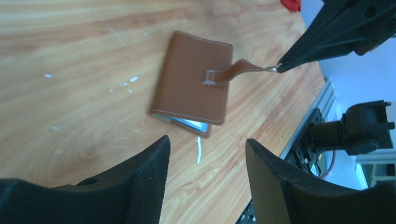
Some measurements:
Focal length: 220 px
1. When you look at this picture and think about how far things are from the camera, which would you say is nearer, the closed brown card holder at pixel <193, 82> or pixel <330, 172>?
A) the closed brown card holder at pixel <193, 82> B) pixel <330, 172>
A
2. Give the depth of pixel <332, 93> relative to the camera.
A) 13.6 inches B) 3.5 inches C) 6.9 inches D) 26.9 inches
D
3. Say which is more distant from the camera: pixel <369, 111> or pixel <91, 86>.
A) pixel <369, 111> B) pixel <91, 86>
A
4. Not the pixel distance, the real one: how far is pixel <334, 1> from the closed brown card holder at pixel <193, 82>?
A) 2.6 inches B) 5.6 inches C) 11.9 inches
B
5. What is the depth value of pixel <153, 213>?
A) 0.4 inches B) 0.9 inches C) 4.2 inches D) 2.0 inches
C
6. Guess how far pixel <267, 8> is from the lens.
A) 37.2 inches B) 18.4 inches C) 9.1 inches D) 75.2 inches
B
